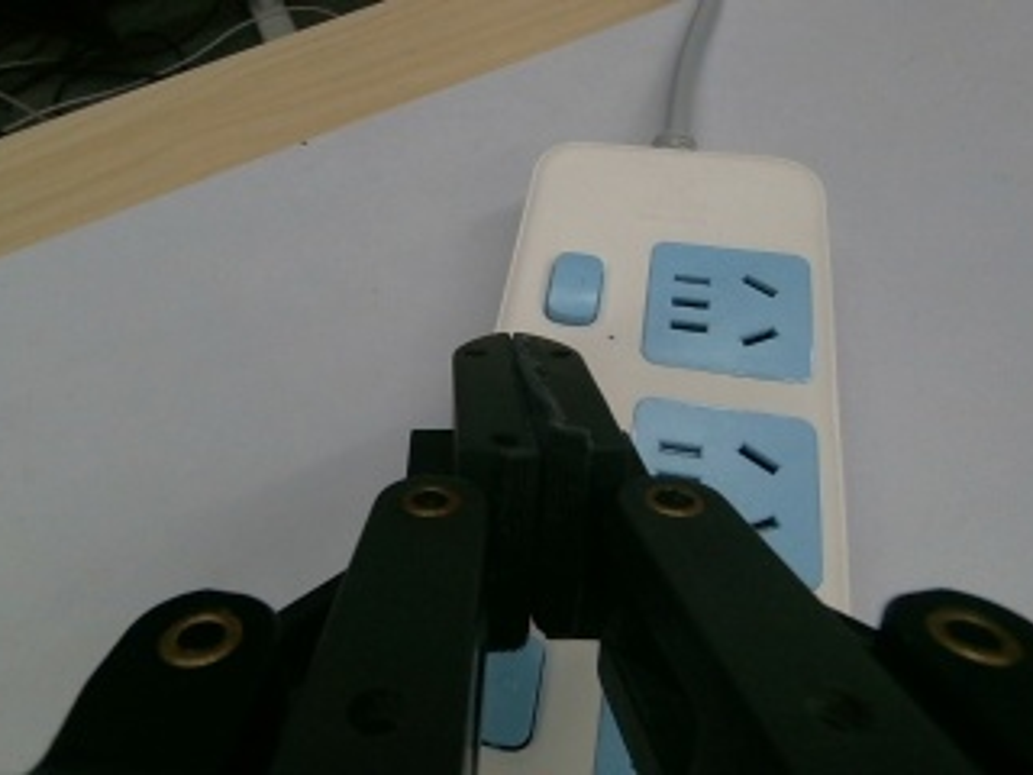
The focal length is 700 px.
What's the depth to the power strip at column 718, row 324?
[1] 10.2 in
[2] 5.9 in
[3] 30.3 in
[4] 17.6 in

2

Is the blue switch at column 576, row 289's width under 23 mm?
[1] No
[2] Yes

2

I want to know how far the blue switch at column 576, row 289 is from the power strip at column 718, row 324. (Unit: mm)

31 mm.

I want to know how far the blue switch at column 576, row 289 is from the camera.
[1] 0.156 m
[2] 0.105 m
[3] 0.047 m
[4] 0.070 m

1

